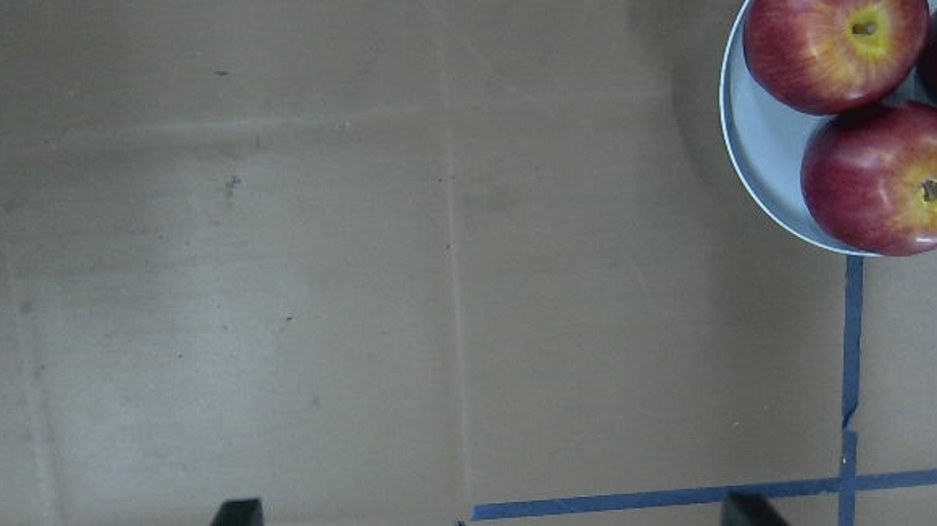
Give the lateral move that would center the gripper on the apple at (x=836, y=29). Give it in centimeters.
17.1 cm right

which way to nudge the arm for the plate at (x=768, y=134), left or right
right

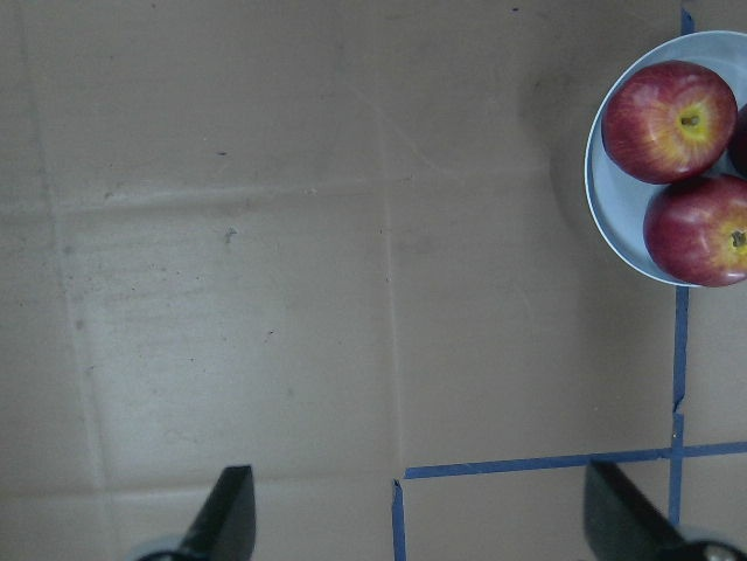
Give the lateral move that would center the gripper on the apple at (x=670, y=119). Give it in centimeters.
17.1 cm right

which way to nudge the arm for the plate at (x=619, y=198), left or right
right

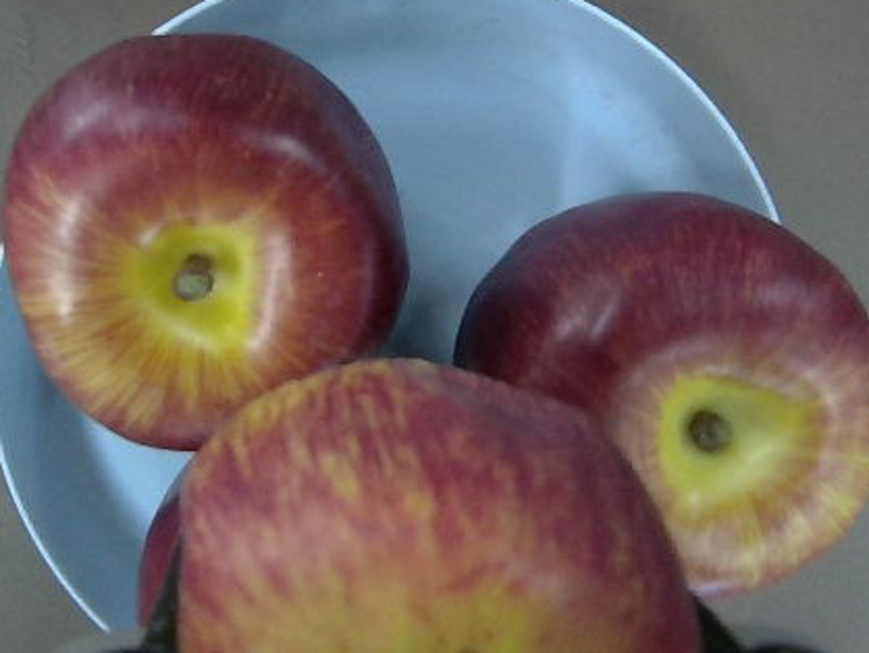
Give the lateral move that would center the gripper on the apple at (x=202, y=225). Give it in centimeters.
3.5 cm left

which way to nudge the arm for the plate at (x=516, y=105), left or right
right

